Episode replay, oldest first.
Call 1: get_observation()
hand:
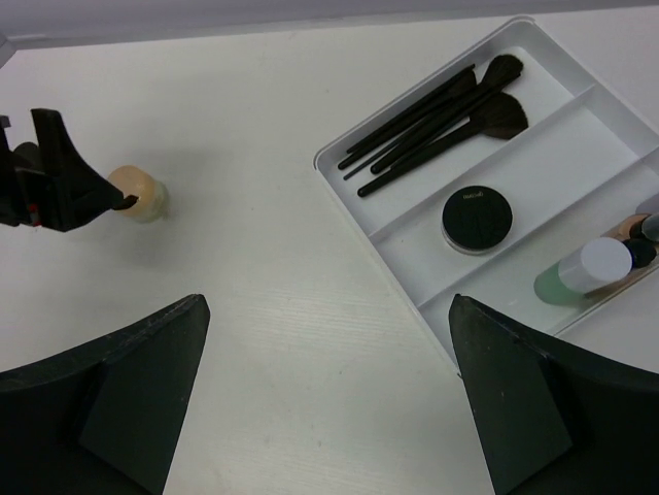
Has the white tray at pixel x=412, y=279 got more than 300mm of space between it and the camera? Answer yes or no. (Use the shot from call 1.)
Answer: Yes.
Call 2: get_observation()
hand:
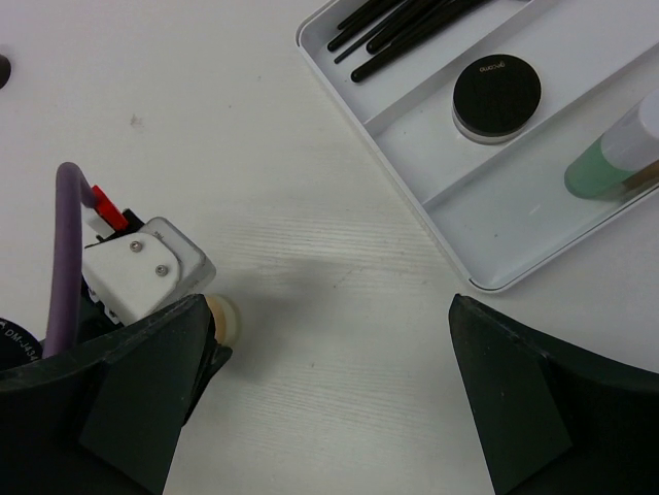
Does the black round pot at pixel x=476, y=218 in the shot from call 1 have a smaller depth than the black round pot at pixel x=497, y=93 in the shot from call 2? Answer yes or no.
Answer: No.
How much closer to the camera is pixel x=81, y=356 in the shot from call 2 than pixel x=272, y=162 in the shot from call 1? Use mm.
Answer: 382mm.
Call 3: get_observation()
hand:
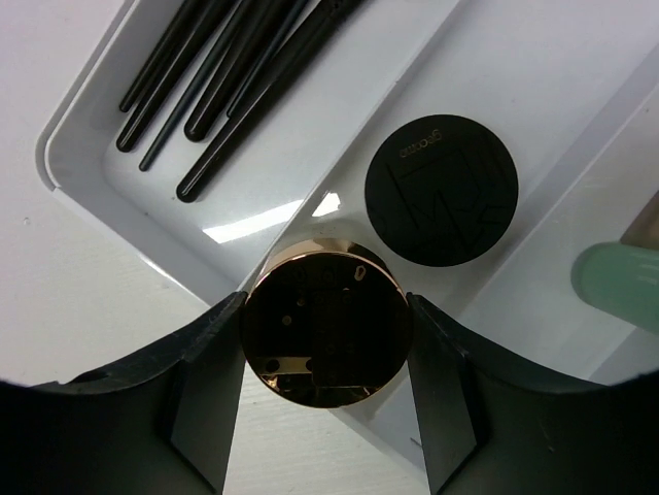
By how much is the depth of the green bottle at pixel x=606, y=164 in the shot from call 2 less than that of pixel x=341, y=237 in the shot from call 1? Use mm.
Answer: 188mm.
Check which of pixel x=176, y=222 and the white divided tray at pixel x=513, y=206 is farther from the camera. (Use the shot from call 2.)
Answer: Pixel x=176, y=222.
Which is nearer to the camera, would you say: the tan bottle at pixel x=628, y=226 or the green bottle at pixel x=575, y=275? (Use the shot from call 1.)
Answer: The green bottle.
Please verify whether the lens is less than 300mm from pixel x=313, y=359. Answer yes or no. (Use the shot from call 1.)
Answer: No.
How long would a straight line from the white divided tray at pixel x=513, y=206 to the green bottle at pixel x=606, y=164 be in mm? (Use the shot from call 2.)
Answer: 77mm.
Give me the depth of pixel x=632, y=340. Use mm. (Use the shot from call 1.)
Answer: 348mm.
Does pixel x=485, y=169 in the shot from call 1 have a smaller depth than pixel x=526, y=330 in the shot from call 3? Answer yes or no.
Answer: No.
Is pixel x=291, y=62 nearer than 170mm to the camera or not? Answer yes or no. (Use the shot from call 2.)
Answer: No.
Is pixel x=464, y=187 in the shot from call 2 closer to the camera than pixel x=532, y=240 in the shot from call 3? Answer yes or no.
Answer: No.
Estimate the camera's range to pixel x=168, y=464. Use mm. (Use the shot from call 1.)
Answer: 115mm.
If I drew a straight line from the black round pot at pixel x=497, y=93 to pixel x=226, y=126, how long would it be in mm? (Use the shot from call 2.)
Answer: 240mm.
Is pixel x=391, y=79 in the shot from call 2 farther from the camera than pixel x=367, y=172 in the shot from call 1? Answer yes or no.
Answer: No.
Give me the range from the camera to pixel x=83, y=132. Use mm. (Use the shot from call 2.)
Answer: 433mm.
